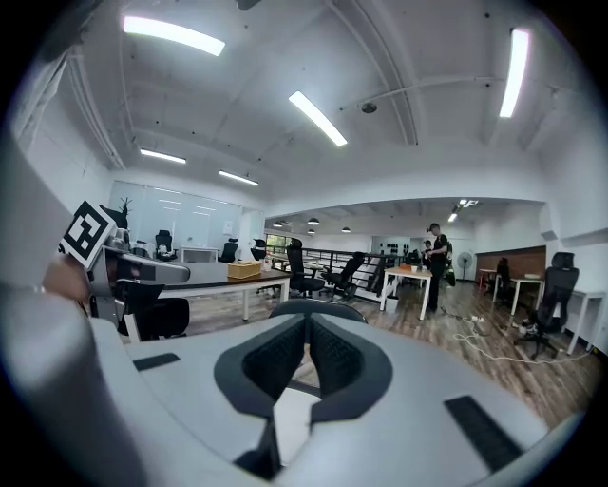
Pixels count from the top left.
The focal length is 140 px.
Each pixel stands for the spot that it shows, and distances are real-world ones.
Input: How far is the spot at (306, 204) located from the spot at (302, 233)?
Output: About 1.39 m.
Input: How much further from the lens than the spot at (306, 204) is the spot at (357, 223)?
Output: My estimate is 0.90 m.
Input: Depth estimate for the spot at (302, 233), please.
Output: It's roughly 5.30 m from the lens.
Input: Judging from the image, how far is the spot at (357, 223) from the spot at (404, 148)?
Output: I get 2.97 m.
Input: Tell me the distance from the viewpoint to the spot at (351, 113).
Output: About 2.07 m.
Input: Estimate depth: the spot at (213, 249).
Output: Maybe 3.85 m.
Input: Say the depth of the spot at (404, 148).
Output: That's 2.34 m.
